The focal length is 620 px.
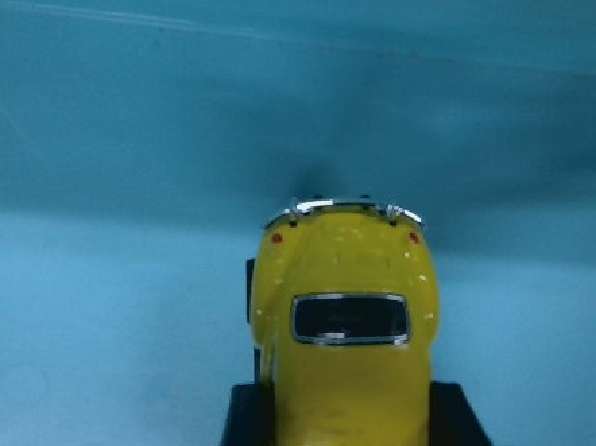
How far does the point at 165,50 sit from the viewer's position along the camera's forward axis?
0.591ft

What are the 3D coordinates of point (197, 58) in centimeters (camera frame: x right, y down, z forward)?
(-2.9, -4.8, 18.1)

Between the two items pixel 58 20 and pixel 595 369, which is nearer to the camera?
pixel 58 20

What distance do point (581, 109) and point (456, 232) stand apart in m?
0.05

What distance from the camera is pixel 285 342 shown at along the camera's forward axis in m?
0.14

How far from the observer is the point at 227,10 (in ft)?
0.54

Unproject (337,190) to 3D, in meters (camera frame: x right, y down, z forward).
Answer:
(0.012, -0.010, 0.188)

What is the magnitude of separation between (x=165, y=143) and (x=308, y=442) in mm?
95

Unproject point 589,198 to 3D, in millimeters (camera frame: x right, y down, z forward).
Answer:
(90, -8, 192)

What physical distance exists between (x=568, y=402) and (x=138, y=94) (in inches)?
6.50

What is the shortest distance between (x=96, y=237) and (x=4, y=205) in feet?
0.09

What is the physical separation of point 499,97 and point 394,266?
7.3 cm

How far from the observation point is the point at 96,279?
0.19m

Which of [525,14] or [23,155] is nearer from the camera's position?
[525,14]

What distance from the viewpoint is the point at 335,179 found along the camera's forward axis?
18.8cm

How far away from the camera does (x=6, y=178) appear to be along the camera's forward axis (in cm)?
18.4

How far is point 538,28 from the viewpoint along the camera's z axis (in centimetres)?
15.5

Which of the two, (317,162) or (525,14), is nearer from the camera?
(525,14)

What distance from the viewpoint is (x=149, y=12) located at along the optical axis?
173 mm

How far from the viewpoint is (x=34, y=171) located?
0.605 feet

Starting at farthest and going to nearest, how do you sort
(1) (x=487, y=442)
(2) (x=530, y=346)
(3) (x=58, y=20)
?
(2) (x=530, y=346)
(3) (x=58, y=20)
(1) (x=487, y=442)

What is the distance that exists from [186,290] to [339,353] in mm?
68

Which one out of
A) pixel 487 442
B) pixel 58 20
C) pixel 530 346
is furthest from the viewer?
pixel 530 346
